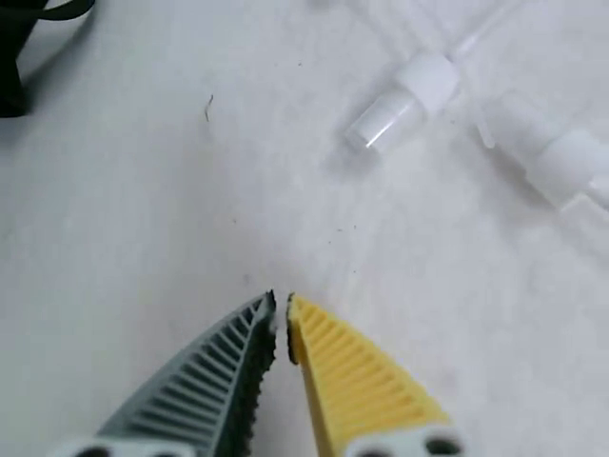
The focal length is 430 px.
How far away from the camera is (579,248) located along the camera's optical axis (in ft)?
0.485

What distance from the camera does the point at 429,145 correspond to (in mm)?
172

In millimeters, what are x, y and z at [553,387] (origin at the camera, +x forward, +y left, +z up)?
(138, -80, -50)

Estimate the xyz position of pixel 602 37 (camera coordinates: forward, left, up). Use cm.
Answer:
(16.8, -11.7, 7.6)

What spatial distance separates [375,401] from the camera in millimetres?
89

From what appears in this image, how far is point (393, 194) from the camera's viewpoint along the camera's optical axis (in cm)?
17.0

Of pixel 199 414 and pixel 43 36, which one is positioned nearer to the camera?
pixel 199 414

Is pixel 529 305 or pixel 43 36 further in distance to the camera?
pixel 43 36

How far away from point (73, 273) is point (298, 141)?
0.117 metres

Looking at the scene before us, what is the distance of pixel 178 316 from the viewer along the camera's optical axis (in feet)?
0.578

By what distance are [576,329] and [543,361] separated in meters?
0.015

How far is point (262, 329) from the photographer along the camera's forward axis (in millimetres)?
118

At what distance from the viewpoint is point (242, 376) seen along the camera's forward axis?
0.097m

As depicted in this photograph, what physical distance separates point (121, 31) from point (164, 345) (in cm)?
16.8

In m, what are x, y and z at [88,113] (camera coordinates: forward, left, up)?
(0.220, 0.110, 0.059)

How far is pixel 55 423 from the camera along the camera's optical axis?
0.176 metres

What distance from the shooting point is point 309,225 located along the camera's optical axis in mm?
174

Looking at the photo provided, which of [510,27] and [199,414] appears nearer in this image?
[199,414]

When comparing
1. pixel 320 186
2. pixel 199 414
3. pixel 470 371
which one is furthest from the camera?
pixel 320 186

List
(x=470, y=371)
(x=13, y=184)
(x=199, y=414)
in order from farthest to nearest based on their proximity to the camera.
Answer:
(x=13, y=184), (x=470, y=371), (x=199, y=414)

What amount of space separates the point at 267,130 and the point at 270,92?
0.064 ft

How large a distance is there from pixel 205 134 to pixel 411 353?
0.428 feet

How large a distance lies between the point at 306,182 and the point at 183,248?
60 millimetres
